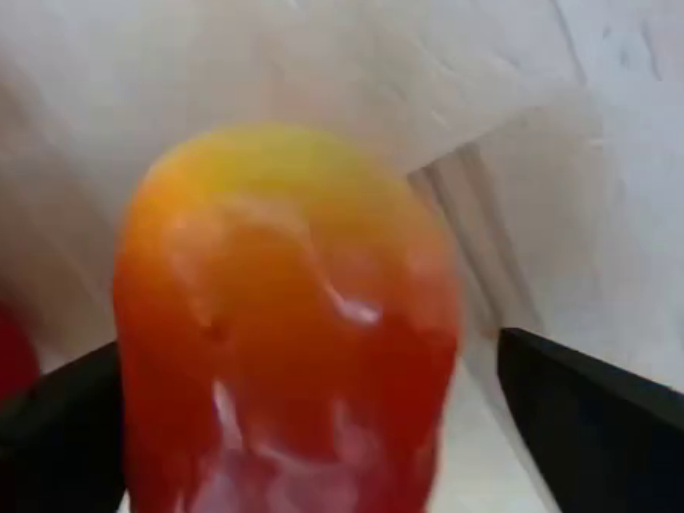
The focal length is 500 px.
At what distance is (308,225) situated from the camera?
0.073 m

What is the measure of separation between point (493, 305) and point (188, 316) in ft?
0.240

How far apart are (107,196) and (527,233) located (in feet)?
0.296

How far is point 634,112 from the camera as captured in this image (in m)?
0.098

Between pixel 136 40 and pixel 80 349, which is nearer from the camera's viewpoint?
pixel 136 40

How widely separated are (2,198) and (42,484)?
7.2 cm

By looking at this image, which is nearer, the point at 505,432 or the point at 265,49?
the point at 265,49

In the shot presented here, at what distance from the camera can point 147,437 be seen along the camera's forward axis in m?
0.074

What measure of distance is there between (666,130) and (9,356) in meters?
0.135

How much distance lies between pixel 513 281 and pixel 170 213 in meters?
0.077

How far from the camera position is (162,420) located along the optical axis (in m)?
0.072

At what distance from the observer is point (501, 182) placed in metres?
0.103

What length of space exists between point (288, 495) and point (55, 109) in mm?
86

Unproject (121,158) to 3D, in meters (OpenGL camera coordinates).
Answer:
(-0.046, 0.021, -0.100)

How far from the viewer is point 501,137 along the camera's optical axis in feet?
0.326

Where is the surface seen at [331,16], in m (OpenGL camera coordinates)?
(-0.002, 0.043, -0.089)

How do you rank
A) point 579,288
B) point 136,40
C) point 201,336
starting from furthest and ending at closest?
1. point 579,288
2. point 136,40
3. point 201,336

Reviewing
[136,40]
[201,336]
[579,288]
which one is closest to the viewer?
[201,336]

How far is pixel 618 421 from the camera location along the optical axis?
7.7cm

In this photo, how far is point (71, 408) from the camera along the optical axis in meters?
0.065

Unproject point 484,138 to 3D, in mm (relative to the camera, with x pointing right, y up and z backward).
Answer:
(27, 23, -99)

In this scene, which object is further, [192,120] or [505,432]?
[505,432]

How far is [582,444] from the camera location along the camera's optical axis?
0.085 meters
